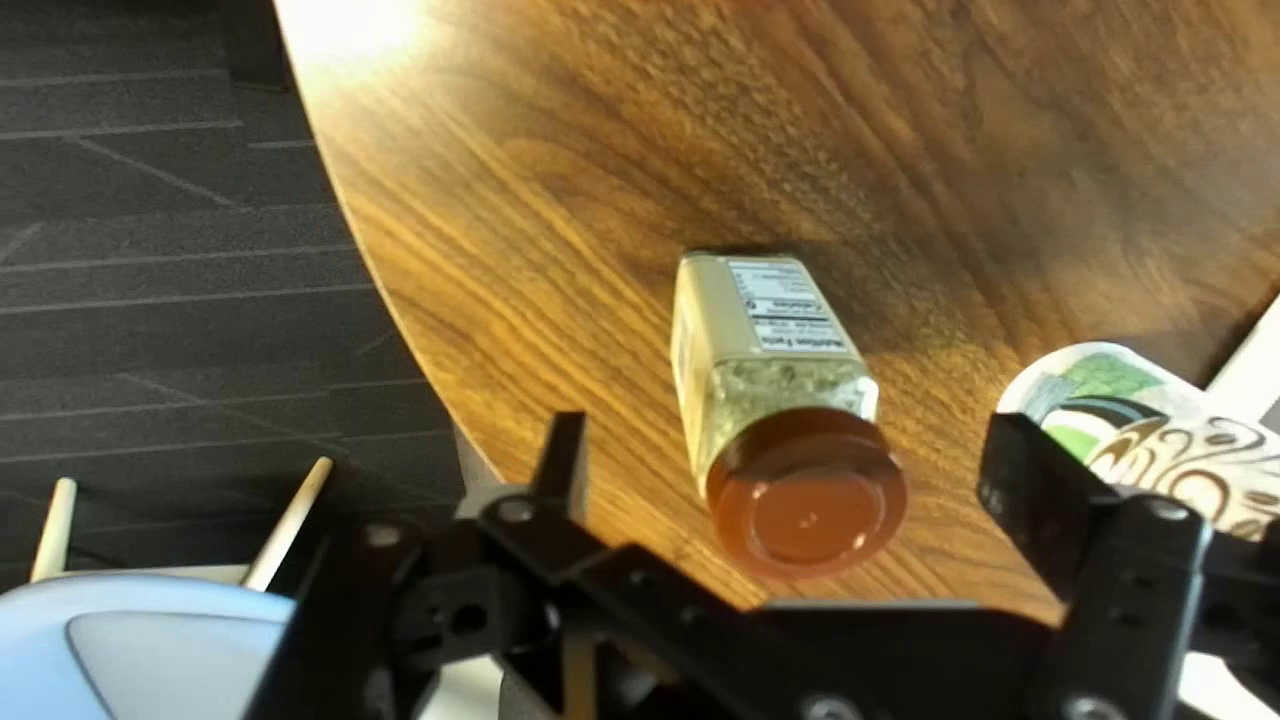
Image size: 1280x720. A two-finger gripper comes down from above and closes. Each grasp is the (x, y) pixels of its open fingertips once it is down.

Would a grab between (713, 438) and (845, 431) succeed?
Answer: No

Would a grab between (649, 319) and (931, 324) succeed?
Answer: No

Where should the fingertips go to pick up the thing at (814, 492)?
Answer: [[648, 441], [907, 430]]

